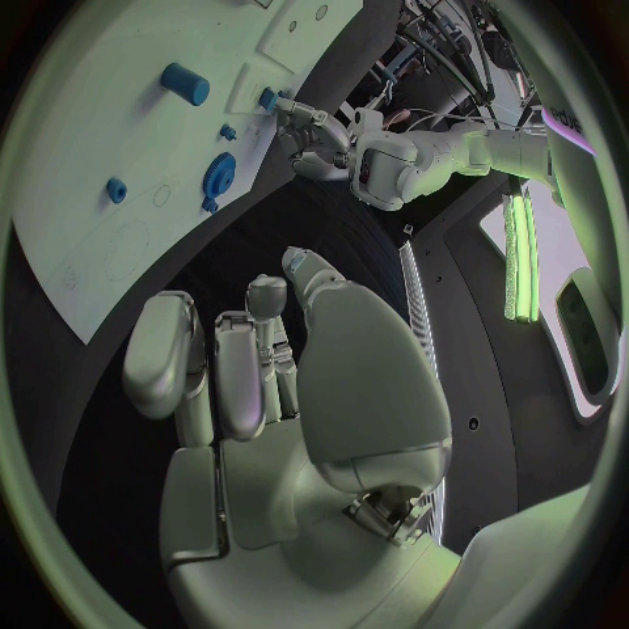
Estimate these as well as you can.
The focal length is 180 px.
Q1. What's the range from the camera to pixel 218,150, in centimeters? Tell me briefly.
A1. Roughly 17.9 centimetres.

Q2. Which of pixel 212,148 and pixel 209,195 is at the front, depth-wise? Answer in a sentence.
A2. Pixel 212,148 is in front.

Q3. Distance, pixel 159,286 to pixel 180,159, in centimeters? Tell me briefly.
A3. approx 19.2 centimetres

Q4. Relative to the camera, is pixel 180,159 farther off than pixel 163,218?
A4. No

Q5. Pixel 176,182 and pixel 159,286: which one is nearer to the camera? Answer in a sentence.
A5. Pixel 176,182 is the nearer one.

